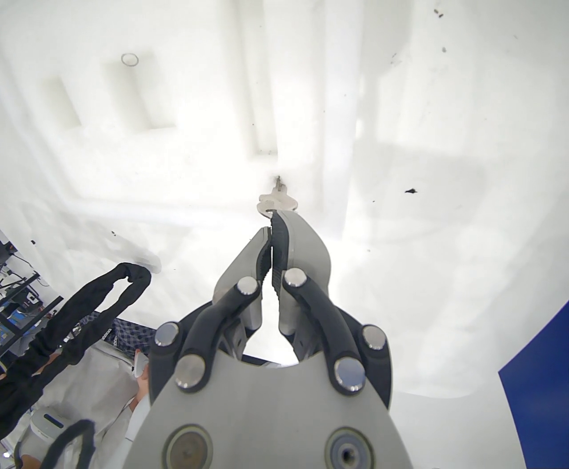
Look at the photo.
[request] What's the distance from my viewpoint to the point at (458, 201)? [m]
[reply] 0.142 m
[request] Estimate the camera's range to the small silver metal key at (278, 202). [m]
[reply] 0.136 m
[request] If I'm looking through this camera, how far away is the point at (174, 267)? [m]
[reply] 0.309 m
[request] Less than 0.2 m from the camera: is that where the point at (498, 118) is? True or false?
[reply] true
